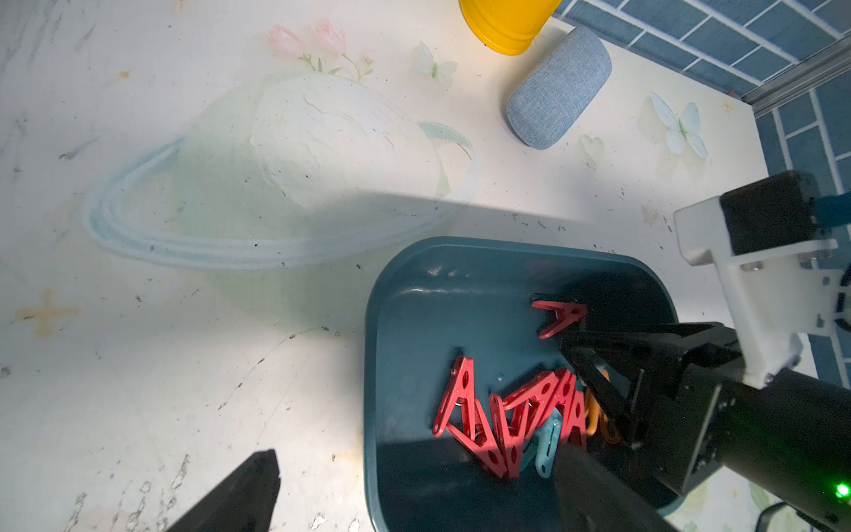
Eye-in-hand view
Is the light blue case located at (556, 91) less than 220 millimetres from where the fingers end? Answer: no
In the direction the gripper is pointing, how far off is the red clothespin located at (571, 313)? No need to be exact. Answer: 163 millimetres
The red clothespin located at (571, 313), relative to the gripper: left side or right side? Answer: right
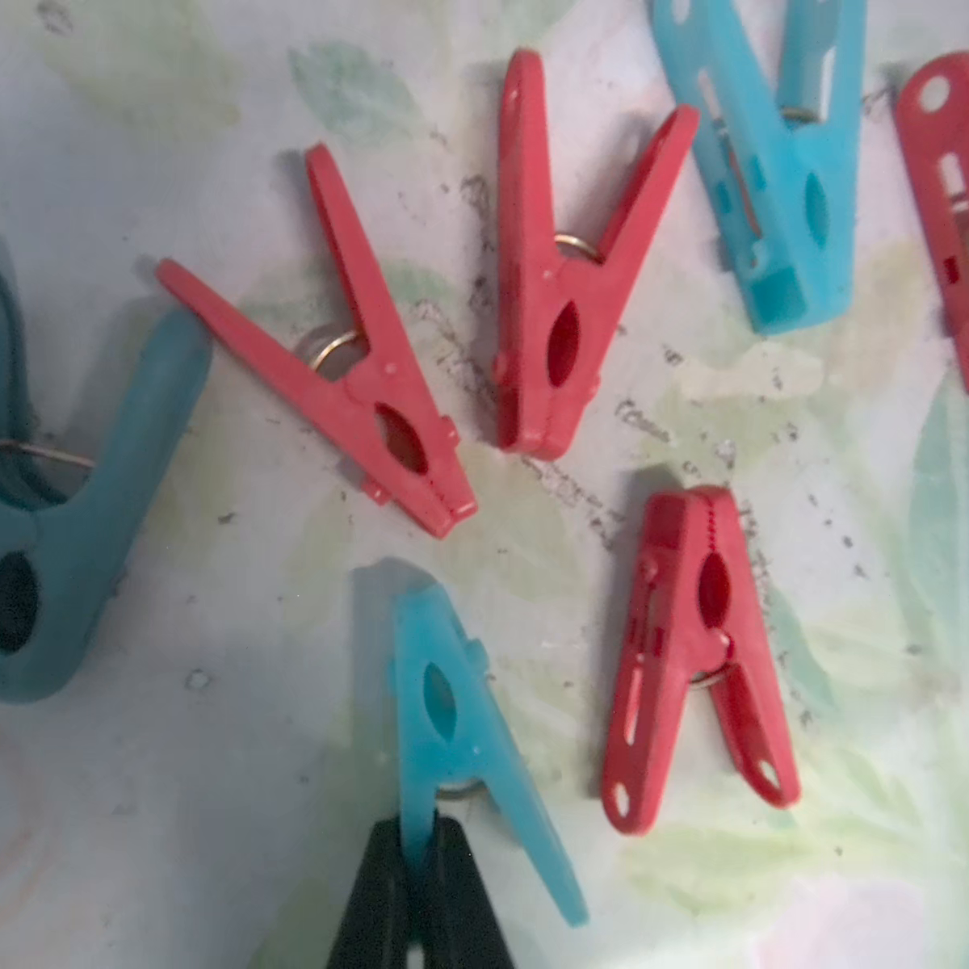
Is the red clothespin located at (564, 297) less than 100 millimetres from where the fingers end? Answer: yes
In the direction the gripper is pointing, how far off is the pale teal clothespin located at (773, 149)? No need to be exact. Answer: 37 millimetres
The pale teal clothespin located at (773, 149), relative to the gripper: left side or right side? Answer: right
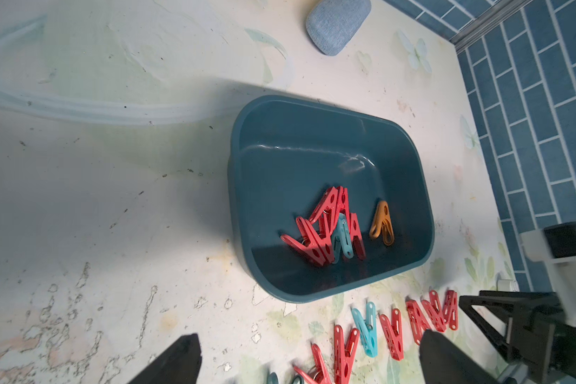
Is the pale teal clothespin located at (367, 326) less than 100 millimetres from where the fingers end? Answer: no
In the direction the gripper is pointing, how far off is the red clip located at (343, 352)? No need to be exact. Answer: 99 millimetres
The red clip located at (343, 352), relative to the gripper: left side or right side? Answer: right
